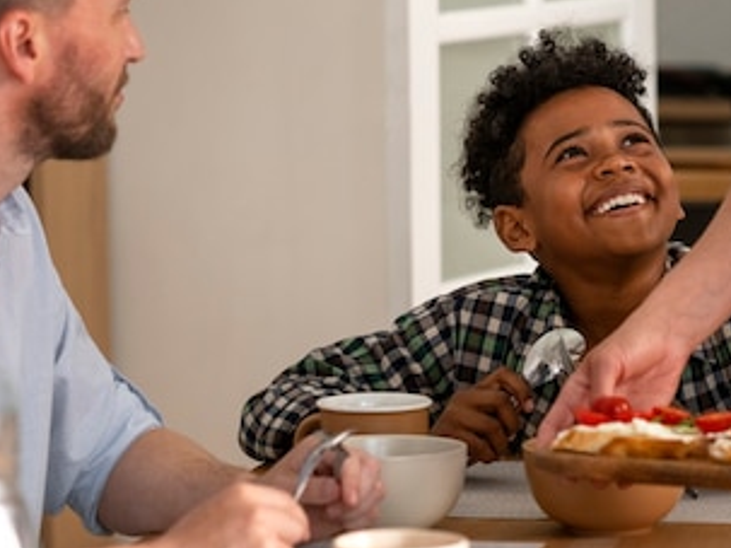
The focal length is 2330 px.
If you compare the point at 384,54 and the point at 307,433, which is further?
the point at 384,54

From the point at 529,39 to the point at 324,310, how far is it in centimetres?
59

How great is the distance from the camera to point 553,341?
236 cm

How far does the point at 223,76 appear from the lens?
13.4ft

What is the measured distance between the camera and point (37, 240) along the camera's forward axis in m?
2.02

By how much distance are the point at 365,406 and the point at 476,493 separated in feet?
0.43

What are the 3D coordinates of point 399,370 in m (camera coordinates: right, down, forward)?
(0.04, 0.10, 2.47)

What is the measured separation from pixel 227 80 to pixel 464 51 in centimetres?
42

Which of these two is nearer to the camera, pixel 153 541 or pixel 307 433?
pixel 153 541

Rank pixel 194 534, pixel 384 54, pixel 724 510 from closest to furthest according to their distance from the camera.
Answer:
pixel 194 534, pixel 724 510, pixel 384 54

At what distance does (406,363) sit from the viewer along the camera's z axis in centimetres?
247

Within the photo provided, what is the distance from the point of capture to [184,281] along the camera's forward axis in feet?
13.6

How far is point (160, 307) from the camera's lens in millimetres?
4181

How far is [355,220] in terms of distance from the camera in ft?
13.2

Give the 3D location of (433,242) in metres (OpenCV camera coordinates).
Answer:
(0.12, -0.05, 4.00)

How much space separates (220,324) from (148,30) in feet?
1.75

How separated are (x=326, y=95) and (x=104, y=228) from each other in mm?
485

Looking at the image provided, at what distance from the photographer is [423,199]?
3.96 m

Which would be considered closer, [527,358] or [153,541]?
[153,541]

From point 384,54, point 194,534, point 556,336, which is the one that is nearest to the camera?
point 194,534

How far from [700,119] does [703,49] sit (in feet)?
4.09

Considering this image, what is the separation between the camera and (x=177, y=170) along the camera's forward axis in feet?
13.5

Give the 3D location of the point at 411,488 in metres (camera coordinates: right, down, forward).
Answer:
(0.04, 0.17, 1.87)
